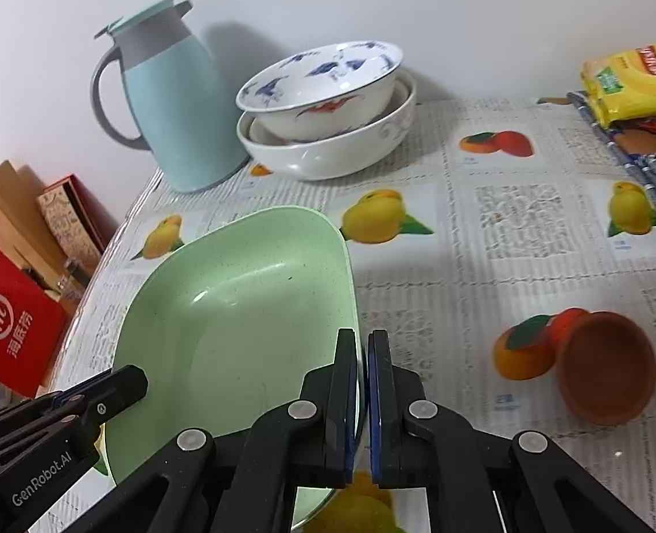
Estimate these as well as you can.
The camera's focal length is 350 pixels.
### So which is further, the point at x=587, y=333 or the point at x=305, y=203?
(A) the point at x=305, y=203
(B) the point at x=587, y=333
A

### How far away does the point at x=519, y=191 sit from the point where this was shot?
(A) 589 millimeters
(B) 281 millimeters
B

### How far back is the point at x=515, y=23 relative to the point at x=326, y=278, as seen by the camera?
(A) 117 millimeters
(B) 171 millimeters
(C) 366 millimeters
(D) 250 millimeters
B

### Tell me the distance from the viewpoint to the point at x=270, y=305.
(A) 243 millimeters
(B) 163 millimeters
(C) 110 millimeters
B

